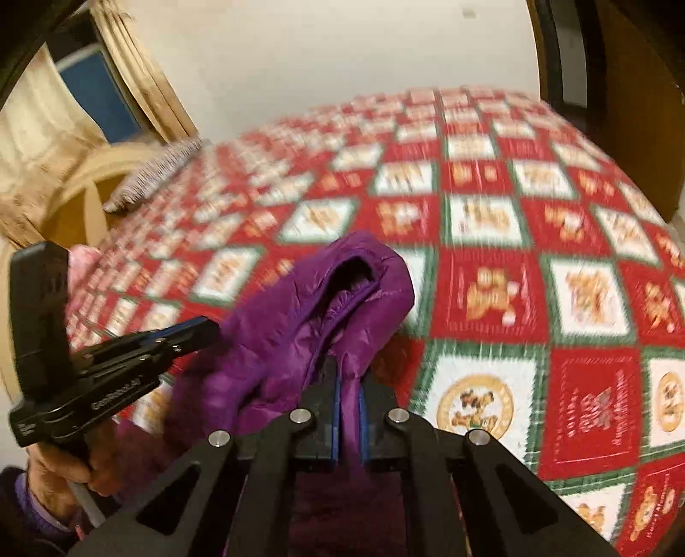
The point at (293, 216) sits 33.1 centimeters from the camera.
From where the picture was taken, the point at (531, 438) is about 11.3 centimeters away.
The direct distance between the point at (461, 150) and the point at (430, 193) works out to 13.4 centimeters.
The Euclidean distance from the point at (531, 438) to the point at (293, 216) measures 34.2 centimeters.
The estimated depth of the point at (396, 340) from the camera is 18.5 centimeters.
